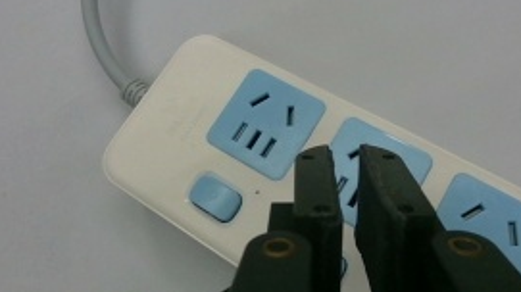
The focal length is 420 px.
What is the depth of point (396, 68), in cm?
18.6
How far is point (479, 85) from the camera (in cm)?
17.9
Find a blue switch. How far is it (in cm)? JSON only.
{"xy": [216, 196], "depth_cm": 14.6}
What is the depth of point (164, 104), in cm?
16.1
